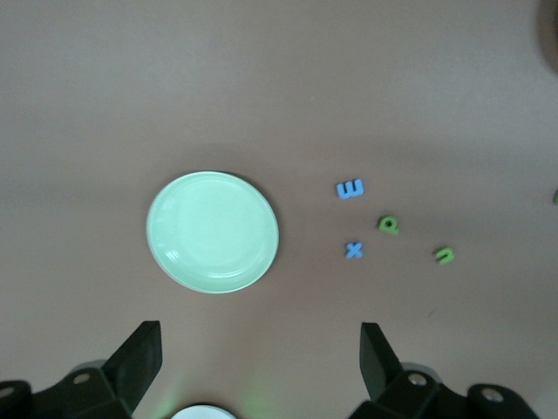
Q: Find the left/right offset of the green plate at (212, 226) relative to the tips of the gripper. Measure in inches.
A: left 3.9
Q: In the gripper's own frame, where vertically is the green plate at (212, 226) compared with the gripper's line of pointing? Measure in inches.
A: up 0.3
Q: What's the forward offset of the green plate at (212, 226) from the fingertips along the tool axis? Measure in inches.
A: 14.6
